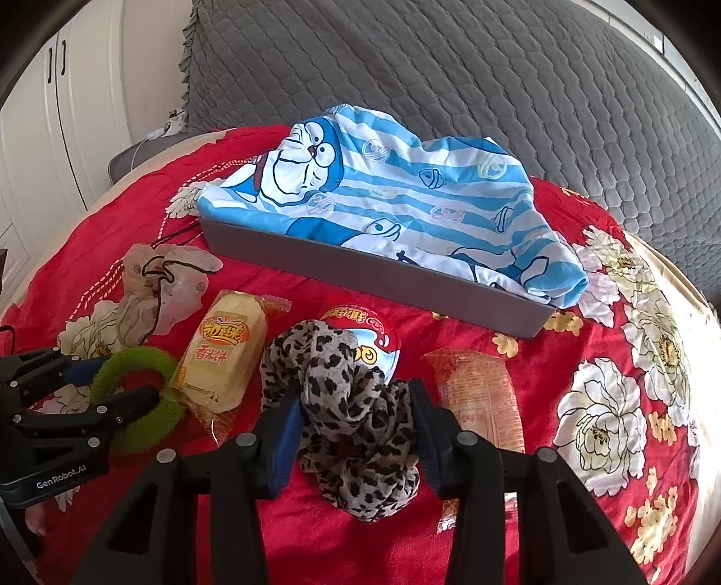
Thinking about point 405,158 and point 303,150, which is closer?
point 303,150

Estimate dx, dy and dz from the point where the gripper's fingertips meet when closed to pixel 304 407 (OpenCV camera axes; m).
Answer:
(-0.022, -0.001, -0.028)

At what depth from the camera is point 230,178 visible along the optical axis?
0.234m

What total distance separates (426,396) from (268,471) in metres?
0.064

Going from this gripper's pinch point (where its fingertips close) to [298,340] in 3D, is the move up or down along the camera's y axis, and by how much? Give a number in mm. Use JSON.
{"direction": "up", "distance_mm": 25}

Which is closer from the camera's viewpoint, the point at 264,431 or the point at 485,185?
the point at 264,431

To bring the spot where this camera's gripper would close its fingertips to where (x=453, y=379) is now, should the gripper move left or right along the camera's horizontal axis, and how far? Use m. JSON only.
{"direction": "right", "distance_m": 0.049}

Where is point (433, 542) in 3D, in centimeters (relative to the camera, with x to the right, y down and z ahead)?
(3.6, 10.9, 9.4)

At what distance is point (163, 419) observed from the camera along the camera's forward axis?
0.127m

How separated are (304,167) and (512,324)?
28.5cm

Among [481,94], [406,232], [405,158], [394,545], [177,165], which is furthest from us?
[481,94]

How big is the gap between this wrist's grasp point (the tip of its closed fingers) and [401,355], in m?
0.047

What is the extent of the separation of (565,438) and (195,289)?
27.9 centimetres

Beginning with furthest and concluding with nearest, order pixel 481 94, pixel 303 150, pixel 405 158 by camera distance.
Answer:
pixel 481 94, pixel 405 158, pixel 303 150

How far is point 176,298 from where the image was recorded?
0.168 meters

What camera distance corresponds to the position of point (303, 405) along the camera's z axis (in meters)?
0.102

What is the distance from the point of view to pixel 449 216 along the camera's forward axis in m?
0.276

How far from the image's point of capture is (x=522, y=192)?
25.0 cm

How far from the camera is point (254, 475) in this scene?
0.065m

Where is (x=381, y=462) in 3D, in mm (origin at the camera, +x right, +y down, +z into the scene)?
(8, 55, 93)

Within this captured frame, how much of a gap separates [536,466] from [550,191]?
45.8cm

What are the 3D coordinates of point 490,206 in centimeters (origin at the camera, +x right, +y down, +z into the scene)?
(15.6, -12.8, 28.1)

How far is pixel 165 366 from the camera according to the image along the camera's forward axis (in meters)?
0.147

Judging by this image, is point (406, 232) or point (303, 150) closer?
point (406, 232)

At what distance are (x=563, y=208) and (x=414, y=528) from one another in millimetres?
437

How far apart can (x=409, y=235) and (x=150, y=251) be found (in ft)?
0.743

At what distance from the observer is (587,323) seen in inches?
6.75
